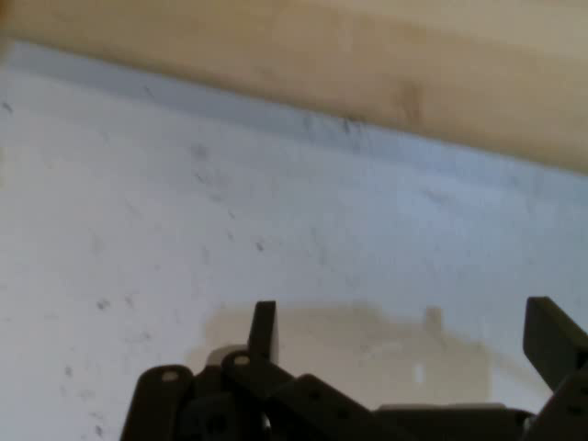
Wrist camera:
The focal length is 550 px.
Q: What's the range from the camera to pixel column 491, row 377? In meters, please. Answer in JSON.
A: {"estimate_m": 0.273}
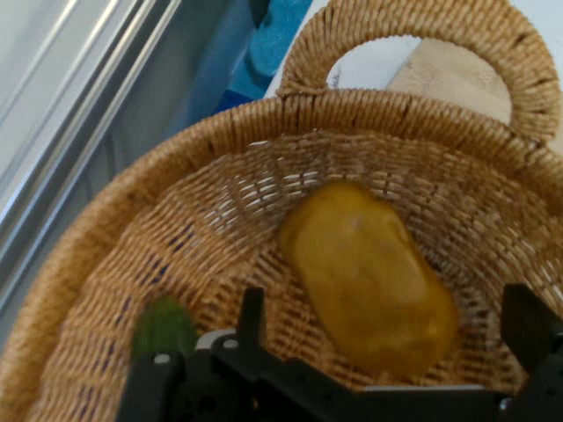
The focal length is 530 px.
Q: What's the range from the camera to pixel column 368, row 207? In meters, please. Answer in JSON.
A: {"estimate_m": 0.231}
